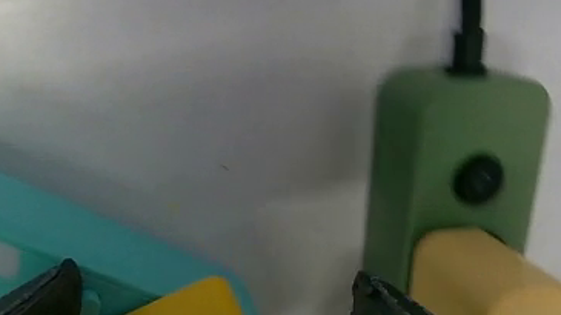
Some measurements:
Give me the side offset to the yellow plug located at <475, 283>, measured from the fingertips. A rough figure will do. right: 7 centimetres
